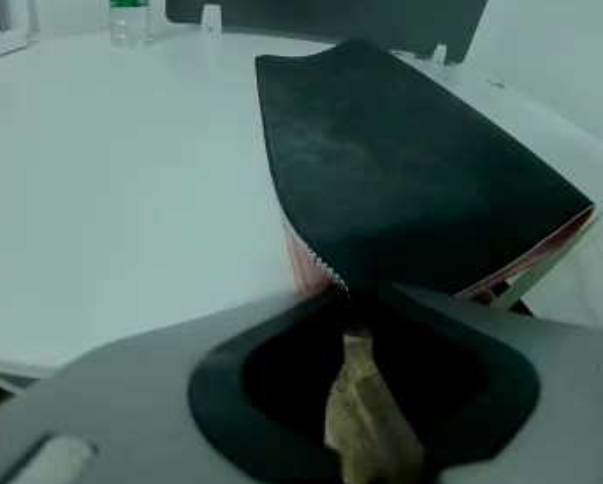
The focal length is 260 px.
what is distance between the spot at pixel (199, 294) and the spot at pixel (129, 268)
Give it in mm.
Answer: 37
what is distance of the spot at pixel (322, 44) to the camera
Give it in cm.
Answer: 46.8
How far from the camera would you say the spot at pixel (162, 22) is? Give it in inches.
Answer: 16.6
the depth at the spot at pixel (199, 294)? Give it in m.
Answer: 0.122
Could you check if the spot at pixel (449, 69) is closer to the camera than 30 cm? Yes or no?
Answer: no
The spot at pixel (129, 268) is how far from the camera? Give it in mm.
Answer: 123
